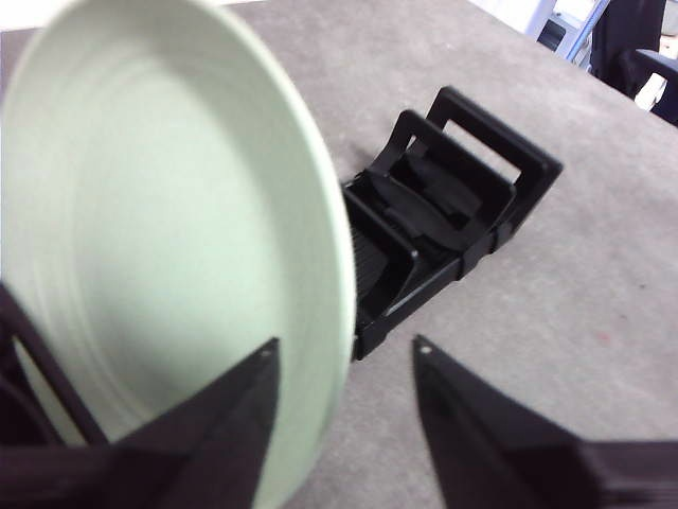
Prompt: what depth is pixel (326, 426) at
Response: 14.2 cm

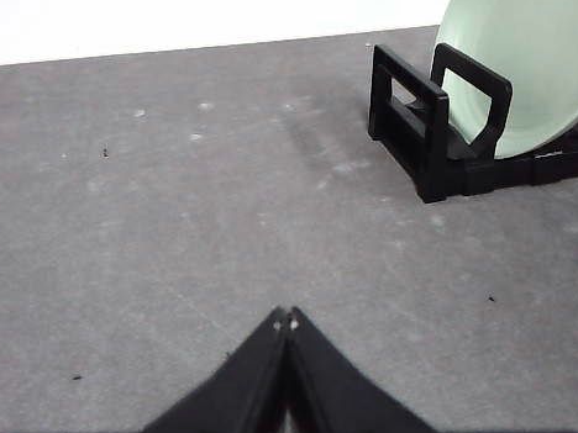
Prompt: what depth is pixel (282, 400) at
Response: 11.7 cm

